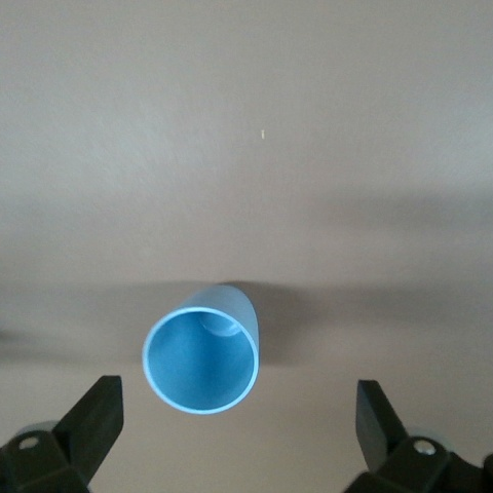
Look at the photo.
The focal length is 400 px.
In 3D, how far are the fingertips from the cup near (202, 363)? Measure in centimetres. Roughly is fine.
Distance is 18 cm.
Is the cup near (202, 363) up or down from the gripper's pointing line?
Move the gripper down.
